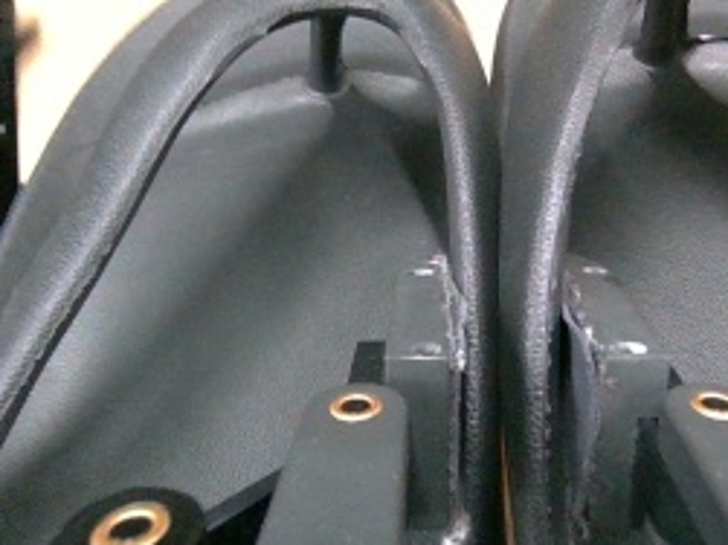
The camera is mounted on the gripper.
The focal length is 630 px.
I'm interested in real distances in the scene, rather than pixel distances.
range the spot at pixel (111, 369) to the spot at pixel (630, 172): 14 cm.
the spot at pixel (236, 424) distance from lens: 14 cm.
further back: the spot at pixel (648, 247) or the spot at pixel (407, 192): The spot at pixel (407, 192).
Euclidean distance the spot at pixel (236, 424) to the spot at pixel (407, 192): 7 cm.
